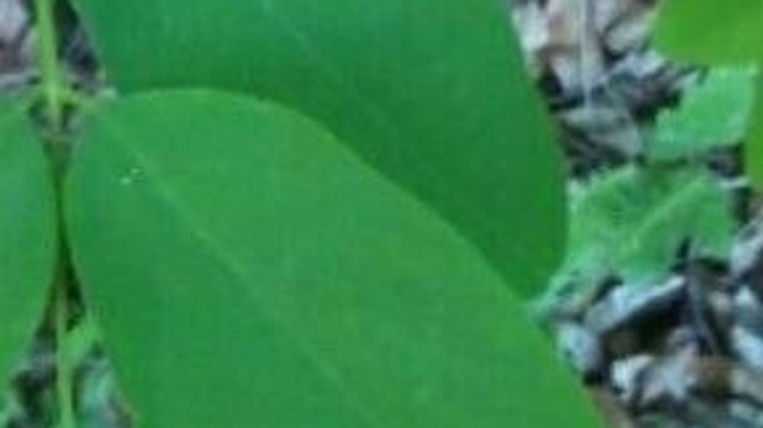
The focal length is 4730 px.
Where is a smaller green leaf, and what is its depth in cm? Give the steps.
Pixel: (648, 223)
Endpoints: (571, 236), (735, 207)
Apparent size = √((735 - 571)² + (236 - 207)²) = 167 px
True size ≈ 3.5 cm
Depth = focal length · true size / apparent size = 4730 · 3.5 / 167 = 99.1 cm
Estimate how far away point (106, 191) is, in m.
0.538
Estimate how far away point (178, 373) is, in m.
0.527
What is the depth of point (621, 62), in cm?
104.7
